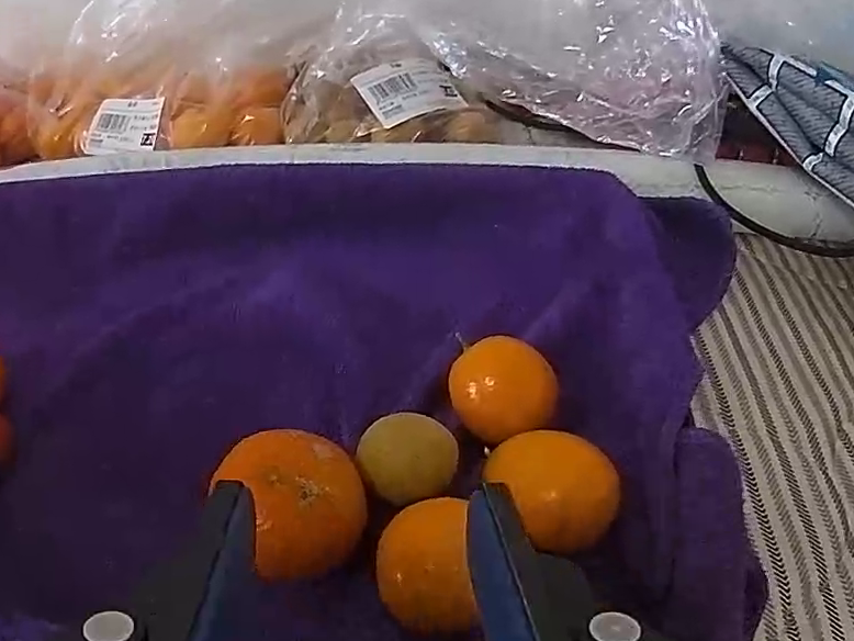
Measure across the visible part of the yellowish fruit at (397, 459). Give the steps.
Actual size ≈ 2.7 cm
Endpoints: (360, 471), (456, 442)
Size in the image = √((456 - 360)² + (471 - 442)²) = 100 px
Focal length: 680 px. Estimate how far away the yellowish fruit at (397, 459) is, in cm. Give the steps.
Depth = focal length · actual size / size in the image = 680 · 2.7 / 100 = 18.4 cm
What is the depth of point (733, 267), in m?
0.24
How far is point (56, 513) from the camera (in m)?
0.20
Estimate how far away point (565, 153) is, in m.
0.29
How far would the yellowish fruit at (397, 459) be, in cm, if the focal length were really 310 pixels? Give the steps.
Depth = focal length · actual size / size in the image = 310 · 2.7 / 100 = 8.4 cm
